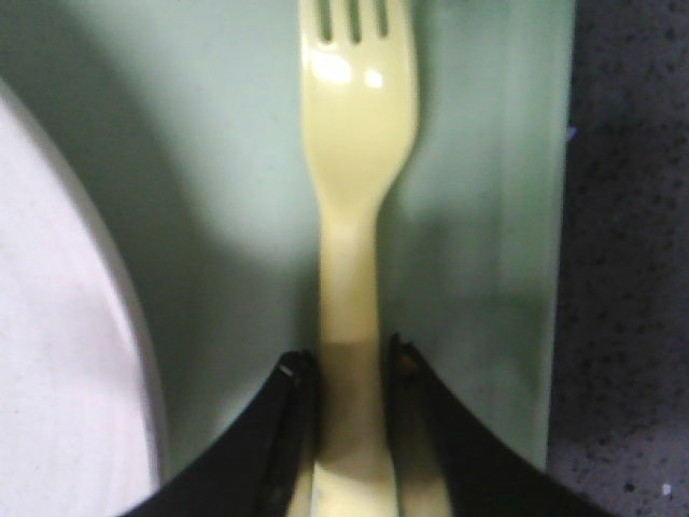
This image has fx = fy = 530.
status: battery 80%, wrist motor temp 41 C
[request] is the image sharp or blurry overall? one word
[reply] Blurry
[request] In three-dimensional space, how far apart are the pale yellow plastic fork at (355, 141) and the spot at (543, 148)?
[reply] 0.039 m
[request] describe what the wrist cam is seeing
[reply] A close-up of a pale yellow fork on a light green tray-like surface, with dark gripper fingers around its handle, part of a round whitish item on the left and a dark speckled surface on the right.
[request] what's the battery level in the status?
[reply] The battery is at 80%.
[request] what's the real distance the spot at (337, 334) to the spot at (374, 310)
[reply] 0.009 m
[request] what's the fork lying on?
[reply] The fork is lying on a pale green, tray-like surface.
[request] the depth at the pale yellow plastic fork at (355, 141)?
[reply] 0.105 m
